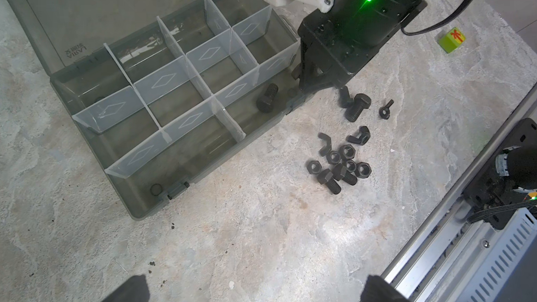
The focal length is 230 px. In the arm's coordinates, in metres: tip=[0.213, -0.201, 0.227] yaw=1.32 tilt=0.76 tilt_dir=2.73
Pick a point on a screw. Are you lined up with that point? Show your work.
Screw: pixel (362, 100)
Where the gripper would land if lowered straight down: (233, 240)
Gap right in the image ≈ 0.193 m
Gap up in the image ≈ 0.190 m
Image right, in the arm's axes = (cos(yaw), sin(yaw)) = (cos(1.32), sin(1.32)) = (0.248, 0.969)
Image up, in the arm's axes = (-sin(yaw), cos(yaw)) = (-0.969, 0.248)
Move = gap right · image right + gap up · image up = 0.193 · (0.248, 0.969) + 0.190 · (-0.969, 0.248) = (-0.136, 0.234) m
Goal = tip + move = (0.213, -0.201) + (-0.136, 0.234) = (0.077, 0.033) m
Distance to move = √((-0.136)² + 0.234²) = 0.271 m
Lined up (within 0.02 m)? 0.271 ≥ 0.02, so no
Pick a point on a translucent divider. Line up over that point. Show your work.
Translucent divider: pixel (251, 28)
Where the gripper would land if lowered straight down: (233, 240)
Gap right in the image ≈ 0.019 m
Gap up in the image ≈ 0.280 m
Image right, in the arm's axes = (cos(yaw), sin(yaw)) = (cos(1.32), sin(1.32)) = (0.248, 0.969)
Image up, in the arm's axes = (-sin(yaw), cos(yaw)) = (-0.969, 0.248)
Move = gap right · image right + gap up · image up = 0.019 · (0.248, 0.969) + 0.280 · (-0.969, 0.248) = (-0.267, 0.088) m
Goal = tip + move = (0.213, -0.201) + (-0.267, 0.088) = (-0.054, -0.113) m
Distance to move = √((-0.267)² + 0.088²) = 0.281 m
Lined up before the move (within 0.02 m)? 0.281 ≥ 0.02, so no
